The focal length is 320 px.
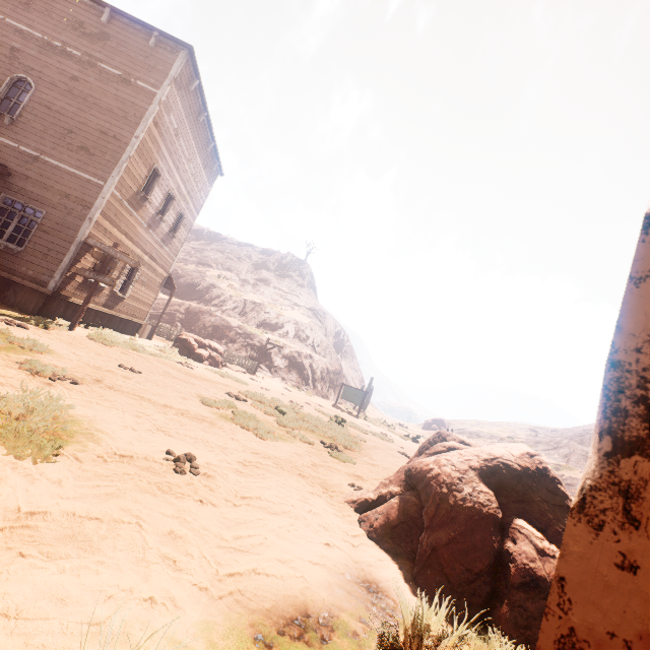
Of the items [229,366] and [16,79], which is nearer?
[16,79]

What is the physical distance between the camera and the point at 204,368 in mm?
15844

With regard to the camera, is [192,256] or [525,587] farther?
[192,256]

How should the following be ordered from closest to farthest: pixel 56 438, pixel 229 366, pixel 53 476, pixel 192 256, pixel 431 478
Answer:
pixel 53 476
pixel 56 438
pixel 431 478
pixel 229 366
pixel 192 256

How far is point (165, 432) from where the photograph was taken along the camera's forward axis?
4.95m

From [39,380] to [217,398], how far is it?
498cm

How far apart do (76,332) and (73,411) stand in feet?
26.3

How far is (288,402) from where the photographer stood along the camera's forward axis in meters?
15.5

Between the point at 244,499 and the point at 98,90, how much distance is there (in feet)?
48.3

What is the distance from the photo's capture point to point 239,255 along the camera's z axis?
54.5m

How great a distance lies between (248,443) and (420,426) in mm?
57512

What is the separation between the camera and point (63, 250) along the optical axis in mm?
10719

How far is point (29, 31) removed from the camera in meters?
11.3

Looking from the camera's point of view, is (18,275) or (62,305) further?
(62,305)

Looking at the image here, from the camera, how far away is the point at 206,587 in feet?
7.09

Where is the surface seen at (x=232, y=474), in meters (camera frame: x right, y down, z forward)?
(-1.23, 1.99, 4.31)

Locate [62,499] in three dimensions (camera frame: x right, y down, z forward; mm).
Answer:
(-2037, 1351, 2521)

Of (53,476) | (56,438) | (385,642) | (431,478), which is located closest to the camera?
(385,642)

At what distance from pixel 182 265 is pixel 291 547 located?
42570 millimetres

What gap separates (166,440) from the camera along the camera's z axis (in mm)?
4594

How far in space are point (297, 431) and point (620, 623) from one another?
954 cm

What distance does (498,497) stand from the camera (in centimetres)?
382

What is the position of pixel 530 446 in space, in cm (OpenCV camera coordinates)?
(2148, 1267, 3394)
